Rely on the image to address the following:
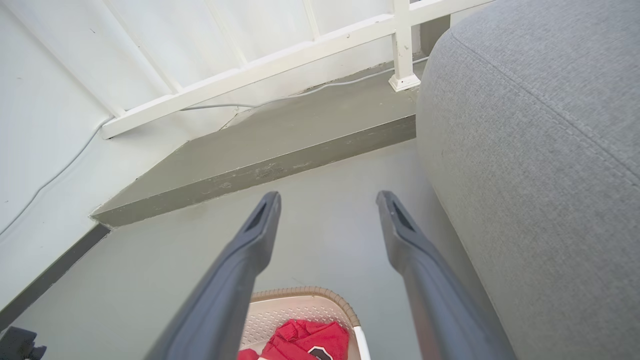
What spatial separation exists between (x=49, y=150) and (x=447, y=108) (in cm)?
91.6

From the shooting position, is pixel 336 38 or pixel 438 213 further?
pixel 336 38

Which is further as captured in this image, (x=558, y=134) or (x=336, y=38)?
(x=336, y=38)

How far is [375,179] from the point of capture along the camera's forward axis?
57.5 cm

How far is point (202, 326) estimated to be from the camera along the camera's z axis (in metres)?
0.055

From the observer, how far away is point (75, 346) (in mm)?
532

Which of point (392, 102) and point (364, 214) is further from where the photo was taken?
point (392, 102)

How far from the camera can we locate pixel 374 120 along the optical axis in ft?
1.983

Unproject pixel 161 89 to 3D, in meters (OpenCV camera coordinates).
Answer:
(-0.493, -0.285, 0.749)

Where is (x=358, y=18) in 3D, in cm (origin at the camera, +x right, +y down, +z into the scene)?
(12.1, -50.5, 75.2)

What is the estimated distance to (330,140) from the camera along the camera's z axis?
2.000ft

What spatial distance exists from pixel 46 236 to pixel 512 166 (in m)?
1.056

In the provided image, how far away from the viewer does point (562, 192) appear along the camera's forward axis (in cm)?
14.9

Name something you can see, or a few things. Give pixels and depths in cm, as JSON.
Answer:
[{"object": "white railing", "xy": [300, 45], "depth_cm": 58.2}, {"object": "raised step", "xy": [279, 144], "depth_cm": 66.7}]

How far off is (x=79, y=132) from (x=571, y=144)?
0.959m

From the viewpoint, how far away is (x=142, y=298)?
0.564 metres

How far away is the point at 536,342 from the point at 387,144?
49.5 centimetres

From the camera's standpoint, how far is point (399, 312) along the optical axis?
38.3cm
